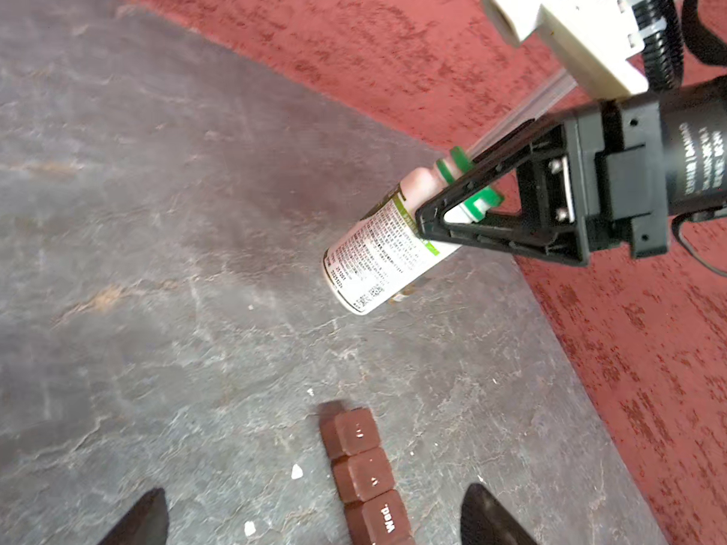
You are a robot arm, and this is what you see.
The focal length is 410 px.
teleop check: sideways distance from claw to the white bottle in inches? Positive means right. +1.6
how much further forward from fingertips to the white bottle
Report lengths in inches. 6.2
